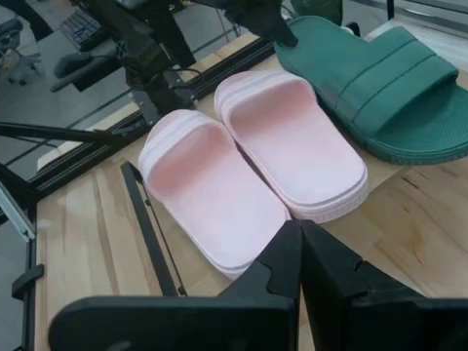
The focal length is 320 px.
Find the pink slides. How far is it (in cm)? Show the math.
Location: (292, 146)
Opposite edges: (171, 215), (330, 119)
Span in the image = √((330 − 171)² + (215 − 119)²) = 186 px
True span ≈ 17.5 cm
Distance = focal length × true span ÷ span in the image = 320 × 17.5 ÷ 186 = 30.1 cm
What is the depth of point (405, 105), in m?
0.266
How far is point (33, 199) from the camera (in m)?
0.687
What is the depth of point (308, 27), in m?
0.392
